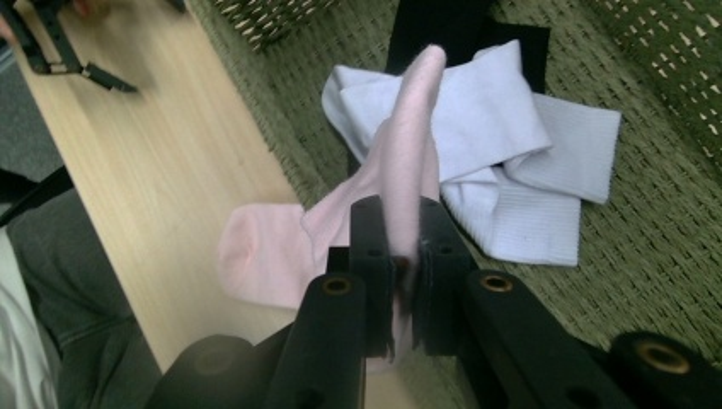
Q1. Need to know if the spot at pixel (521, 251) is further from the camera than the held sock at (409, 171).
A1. yep

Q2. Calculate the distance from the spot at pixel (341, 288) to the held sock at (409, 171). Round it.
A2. 5 cm

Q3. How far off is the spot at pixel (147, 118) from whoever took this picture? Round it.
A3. 34 cm

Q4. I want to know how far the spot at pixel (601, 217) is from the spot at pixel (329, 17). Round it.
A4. 27 cm

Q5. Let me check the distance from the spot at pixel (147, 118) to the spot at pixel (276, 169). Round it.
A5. 14 cm

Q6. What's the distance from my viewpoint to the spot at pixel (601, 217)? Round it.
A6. 27 cm

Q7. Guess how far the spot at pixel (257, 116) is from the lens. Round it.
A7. 19 cm

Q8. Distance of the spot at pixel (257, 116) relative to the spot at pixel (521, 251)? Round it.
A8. 20 cm

